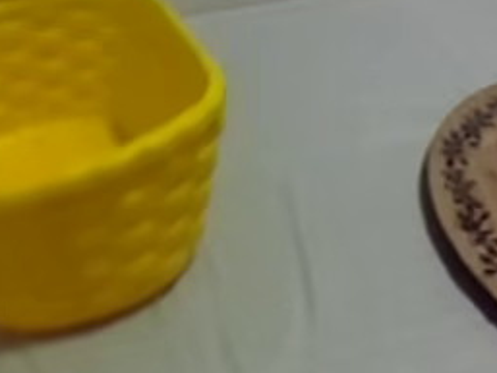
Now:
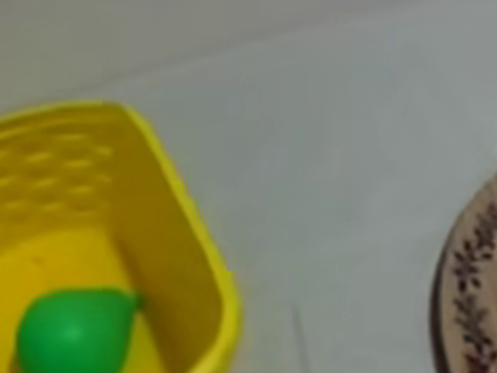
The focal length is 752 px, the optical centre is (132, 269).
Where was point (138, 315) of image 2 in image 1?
hidden
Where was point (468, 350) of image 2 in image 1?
[459, 209]
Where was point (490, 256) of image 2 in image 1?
[477, 144]
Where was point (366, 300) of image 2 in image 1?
[356, 178]
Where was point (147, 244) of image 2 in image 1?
[144, 113]
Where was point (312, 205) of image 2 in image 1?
[305, 113]
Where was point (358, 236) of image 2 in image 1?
[349, 134]
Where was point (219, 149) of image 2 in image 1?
hidden
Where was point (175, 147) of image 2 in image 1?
hidden
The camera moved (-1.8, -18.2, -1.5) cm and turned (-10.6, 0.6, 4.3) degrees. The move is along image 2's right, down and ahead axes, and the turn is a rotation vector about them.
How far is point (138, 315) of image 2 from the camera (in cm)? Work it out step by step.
Match in image 1: hidden, so can't triangulate
Estimated depth ≈ 49.9 cm
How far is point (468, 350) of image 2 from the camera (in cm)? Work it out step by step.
Match in image 1: (459, 209)
Lens distortion: too large to triangulate
Estimated depth ≈ 43.5 cm
